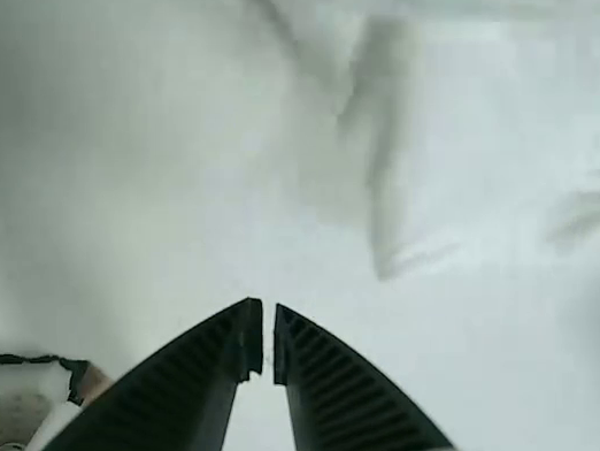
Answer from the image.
**Compute the depth of the spot at column 212, row 43 in camera coordinates.**
156 mm

**Depth of the spot at column 55, row 220 from the viewer?**
195 mm

**Tell me the distance from the viewpoint to the spot at column 535, row 4.**
140 mm

**The spot at column 55, row 220 and the spot at column 195, row 76: distance?**
82 mm

